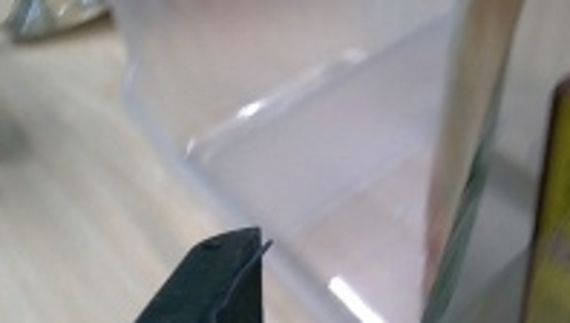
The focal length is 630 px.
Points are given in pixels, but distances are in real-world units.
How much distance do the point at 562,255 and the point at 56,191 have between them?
0.803ft

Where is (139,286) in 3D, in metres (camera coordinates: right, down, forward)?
(-0.061, 0.054, 0.272)

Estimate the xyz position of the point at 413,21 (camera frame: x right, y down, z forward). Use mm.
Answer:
(63, -68, 310)

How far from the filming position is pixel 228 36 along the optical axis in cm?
31.3

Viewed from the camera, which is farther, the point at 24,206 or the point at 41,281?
the point at 24,206

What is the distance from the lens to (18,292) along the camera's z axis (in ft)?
0.919

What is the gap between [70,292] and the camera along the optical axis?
0.275 m

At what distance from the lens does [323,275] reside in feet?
0.849

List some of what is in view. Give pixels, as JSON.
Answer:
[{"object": "clear tub", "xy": [225, 41]}]

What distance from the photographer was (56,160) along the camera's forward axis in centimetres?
33.7

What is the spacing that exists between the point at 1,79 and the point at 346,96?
240 mm

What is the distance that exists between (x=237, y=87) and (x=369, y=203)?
0.321 feet

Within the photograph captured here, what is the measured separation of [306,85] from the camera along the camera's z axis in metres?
0.347

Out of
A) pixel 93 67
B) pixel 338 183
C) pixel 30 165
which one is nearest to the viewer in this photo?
pixel 338 183

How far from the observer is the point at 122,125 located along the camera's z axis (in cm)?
34.8

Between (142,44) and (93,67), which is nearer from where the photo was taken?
(142,44)

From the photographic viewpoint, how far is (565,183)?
0.151 metres

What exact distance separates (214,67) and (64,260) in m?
0.114
